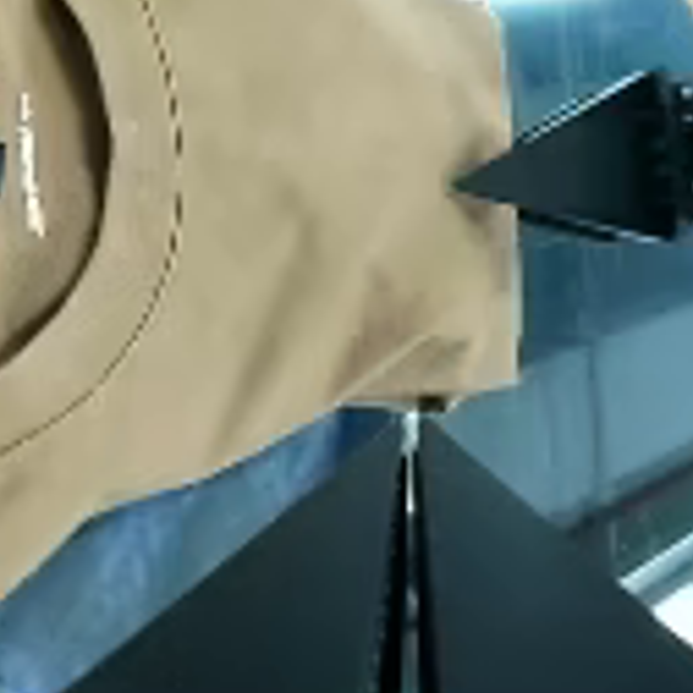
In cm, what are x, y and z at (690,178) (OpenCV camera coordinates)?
(12.7, -6.2, 48.3)

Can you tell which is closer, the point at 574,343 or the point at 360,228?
the point at 360,228

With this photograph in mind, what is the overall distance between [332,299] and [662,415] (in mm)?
281

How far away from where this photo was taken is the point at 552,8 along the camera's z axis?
56.9 cm

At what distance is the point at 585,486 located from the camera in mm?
602

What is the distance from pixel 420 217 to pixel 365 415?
0.084 metres

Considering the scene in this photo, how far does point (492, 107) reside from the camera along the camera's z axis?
49.1cm

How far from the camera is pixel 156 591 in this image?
43.3cm

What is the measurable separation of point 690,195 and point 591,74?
127 millimetres

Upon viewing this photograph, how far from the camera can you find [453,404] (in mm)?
514

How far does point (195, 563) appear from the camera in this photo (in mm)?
444

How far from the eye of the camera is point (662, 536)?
0.652 metres

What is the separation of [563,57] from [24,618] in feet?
1.087

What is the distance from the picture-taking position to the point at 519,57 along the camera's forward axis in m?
0.552

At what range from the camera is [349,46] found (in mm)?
425

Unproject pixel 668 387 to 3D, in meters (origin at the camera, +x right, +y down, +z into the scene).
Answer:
(0.159, 0.021, 0.648)

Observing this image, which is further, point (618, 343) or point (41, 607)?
point (618, 343)

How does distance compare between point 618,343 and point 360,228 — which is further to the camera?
point 618,343

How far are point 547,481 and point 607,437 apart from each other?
4.9 centimetres

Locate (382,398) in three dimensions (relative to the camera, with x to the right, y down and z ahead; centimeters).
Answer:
(1.3, 1.9, 47.8)

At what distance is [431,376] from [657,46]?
24.5cm
